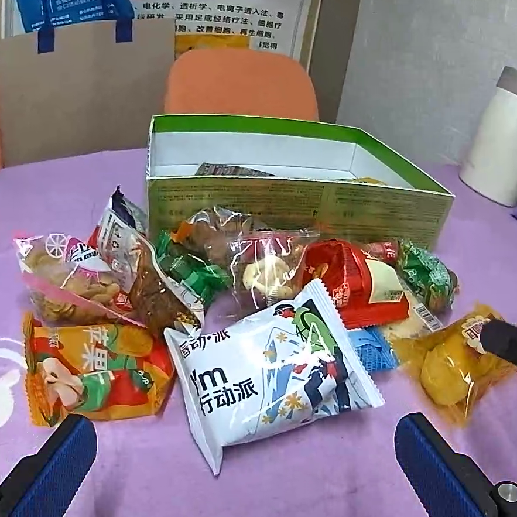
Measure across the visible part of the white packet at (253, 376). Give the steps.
Physical span ≈ 8.5 cm
Endpoints: (185, 405), (349, 337)
Span in pixels = √((349 - 185)² + (405 - 337)²) = 178 px
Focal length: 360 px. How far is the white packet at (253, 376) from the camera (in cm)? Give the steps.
Depth = focal length · physical span / span in pixels = 360 · 8.5 / 178 = 17.2 cm
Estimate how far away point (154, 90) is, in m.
0.701
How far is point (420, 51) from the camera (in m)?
0.665
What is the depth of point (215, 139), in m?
0.409
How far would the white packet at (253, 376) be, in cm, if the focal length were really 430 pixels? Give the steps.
Depth = focal length · physical span / span in pixels = 430 · 8.5 / 178 = 20.5 cm
